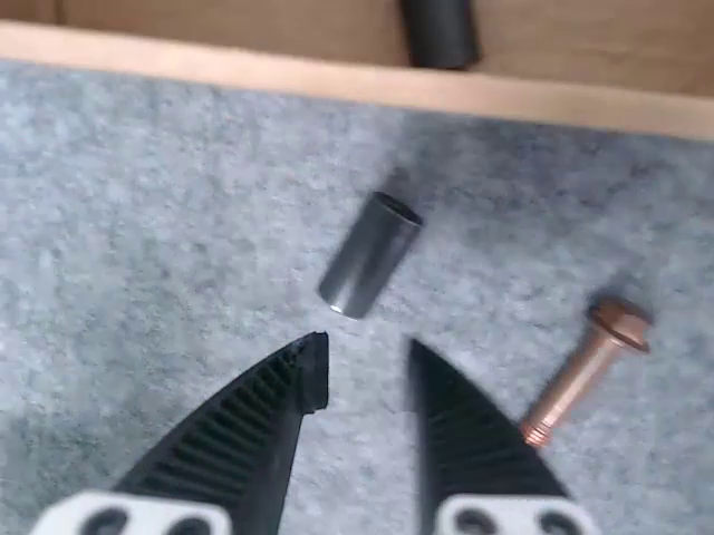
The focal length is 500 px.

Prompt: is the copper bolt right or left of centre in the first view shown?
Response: right

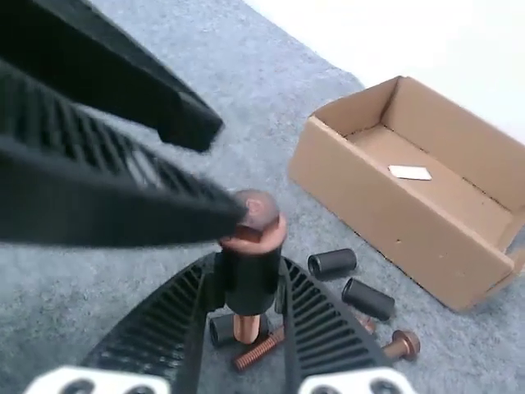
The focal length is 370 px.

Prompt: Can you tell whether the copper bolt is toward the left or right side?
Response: right

